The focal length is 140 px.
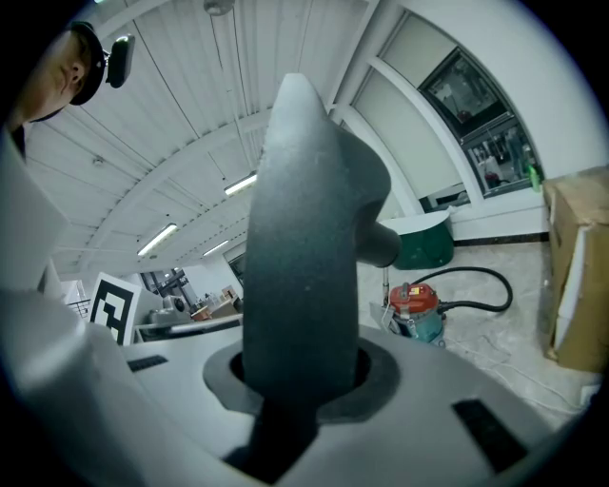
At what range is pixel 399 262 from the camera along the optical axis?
66.60 inches

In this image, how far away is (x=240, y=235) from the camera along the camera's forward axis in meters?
5.77

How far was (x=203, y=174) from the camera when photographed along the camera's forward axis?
198.9 cm

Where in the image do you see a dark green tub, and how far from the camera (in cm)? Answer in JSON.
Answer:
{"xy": [422, 243], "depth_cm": 130.6}

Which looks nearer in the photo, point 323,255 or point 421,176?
point 323,255

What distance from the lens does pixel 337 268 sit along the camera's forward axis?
5.5 centimetres

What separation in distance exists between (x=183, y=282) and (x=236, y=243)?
161.63 inches

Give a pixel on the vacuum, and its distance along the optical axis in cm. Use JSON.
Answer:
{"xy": [417, 306], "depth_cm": 64.4}

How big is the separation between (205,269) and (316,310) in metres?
7.72

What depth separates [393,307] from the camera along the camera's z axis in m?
0.76

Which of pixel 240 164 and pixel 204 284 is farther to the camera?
pixel 204 284

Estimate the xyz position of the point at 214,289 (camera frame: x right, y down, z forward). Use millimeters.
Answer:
(-4298, 2107, 5961)

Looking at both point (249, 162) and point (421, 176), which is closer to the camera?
point (421, 176)

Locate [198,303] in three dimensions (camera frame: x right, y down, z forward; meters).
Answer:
(-4.968, 2.730, 5.473)

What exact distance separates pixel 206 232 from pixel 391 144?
5.17m

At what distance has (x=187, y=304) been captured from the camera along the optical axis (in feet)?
19.84

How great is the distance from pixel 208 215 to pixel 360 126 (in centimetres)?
370.3

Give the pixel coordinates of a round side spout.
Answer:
(382, 245)

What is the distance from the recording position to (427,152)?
1.24 metres

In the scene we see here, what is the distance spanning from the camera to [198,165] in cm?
173.9
